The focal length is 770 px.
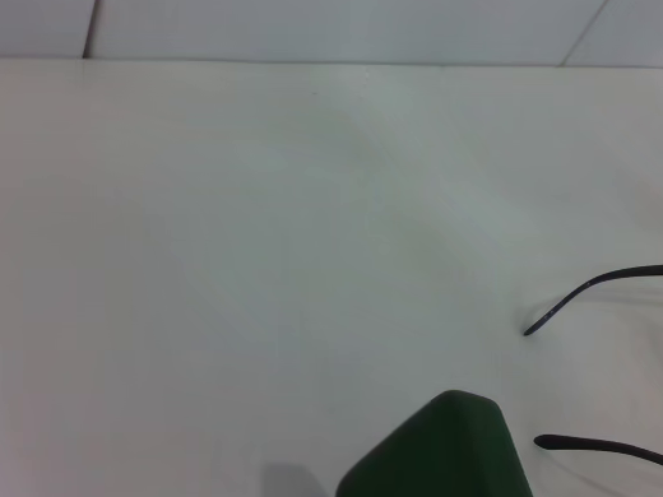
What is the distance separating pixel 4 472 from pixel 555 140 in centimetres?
41.7

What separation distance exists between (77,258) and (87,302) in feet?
0.071

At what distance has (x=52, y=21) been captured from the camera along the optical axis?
360 millimetres

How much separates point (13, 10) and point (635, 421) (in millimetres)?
339

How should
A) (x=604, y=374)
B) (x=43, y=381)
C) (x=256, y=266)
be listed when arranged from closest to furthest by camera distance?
(x=43, y=381) < (x=256, y=266) < (x=604, y=374)

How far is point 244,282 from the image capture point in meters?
0.326

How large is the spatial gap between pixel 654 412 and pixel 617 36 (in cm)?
37.0

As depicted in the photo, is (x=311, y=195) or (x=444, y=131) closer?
(x=311, y=195)

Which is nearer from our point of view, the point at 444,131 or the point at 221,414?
the point at 221,414

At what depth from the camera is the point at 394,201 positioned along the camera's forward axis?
0.410m

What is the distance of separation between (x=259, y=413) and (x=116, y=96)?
0.590 ft

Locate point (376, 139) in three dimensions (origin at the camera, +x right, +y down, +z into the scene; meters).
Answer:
(0.026, -0.063, 0.444)

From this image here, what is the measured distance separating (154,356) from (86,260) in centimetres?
4.9

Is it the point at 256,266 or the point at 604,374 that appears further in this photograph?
the point at 604,374

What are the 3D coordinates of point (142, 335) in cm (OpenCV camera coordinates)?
(-7.0, 3.2, 28.7)

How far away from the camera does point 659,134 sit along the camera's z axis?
2.026 ft

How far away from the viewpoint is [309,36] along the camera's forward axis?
1.488 feet

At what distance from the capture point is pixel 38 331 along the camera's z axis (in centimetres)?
27.1

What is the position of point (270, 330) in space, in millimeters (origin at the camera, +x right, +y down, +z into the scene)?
(-24, 33, 314)

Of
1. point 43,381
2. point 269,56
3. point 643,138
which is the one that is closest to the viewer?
point 43,381

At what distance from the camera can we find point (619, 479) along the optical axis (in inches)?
13.20

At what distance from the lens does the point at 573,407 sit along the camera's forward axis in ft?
1.166

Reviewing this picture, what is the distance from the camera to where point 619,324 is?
41.6 cm
